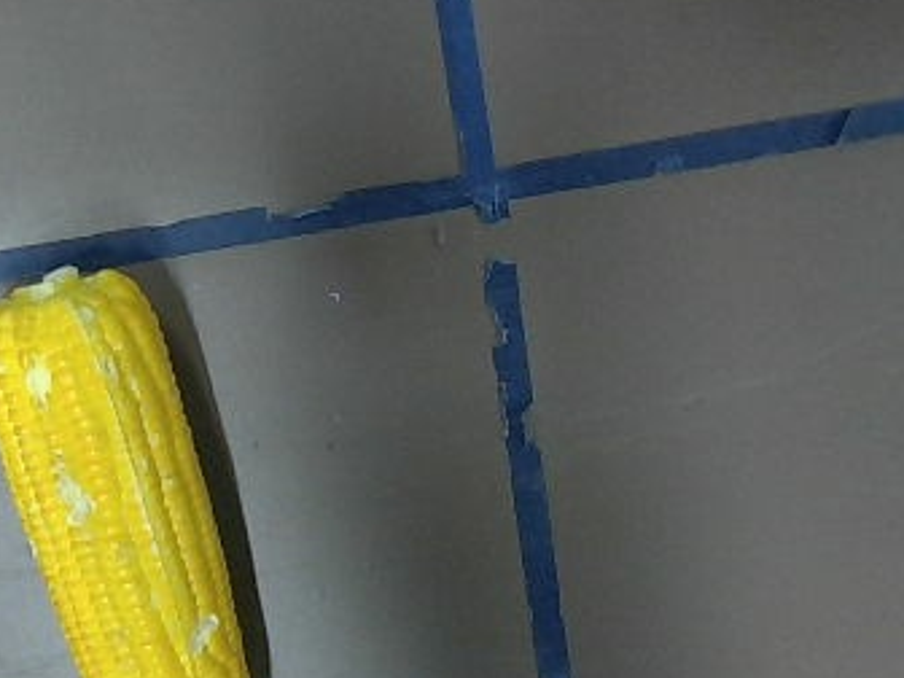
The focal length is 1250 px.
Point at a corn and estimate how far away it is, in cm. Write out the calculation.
Position in the image: (73, 369)
Endpoints: (52, 604), (221, 552)
Apparent size = √((221 - 52)² + (604 - 552)²) = 177 px
Real size ≈ 4.8 cm
Distance = focal length × real size / apparent size = 1250 × 4.8 / 177 = 33.9 cm
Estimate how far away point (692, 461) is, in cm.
37.4
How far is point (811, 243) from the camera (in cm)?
36.2
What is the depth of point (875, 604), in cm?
38.3
